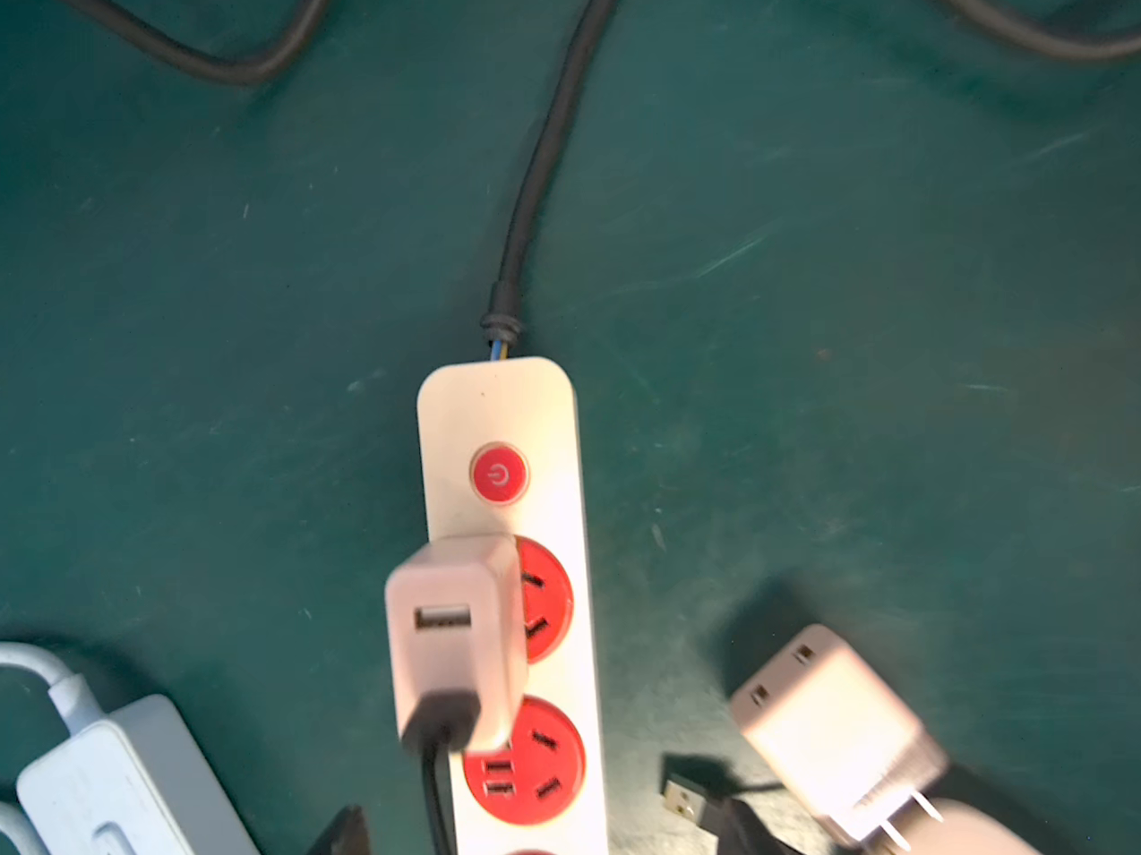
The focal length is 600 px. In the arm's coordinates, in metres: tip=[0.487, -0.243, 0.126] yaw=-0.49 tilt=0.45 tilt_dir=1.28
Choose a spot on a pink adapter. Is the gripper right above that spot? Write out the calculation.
Pink adapter: at (456, 634)
Where the gripper would land: (567, 650)
Gap right in the picture: about -0.021 m
Gap up in the picture: about 0.018 m
Picture right, in the arm's axes = (cos(yaw), sin(yaw)) = (cos(-0.49), sin(-0.49)) = (0.882, -0.471)
Picture up, in the arm's axes = (-sin(yaw), cos(yaw)) = (0.471, 0.882)
Move = gap right * picture right + gap up * picture up = -0.021 * (0.882, -0.471) + 0.018 * (0.471, 0.882) = (-0.010, 0.026) m
Target = tip + move = (0.487, -0.243) + (-0.010, 0.026) = (0.477, -0.217) m
Length of the move = sqrt((-0.010)^2 + 0.026^2) = 0.028 m
Lined up (within 0.02 m)? 0.028 >= 0.02, so no
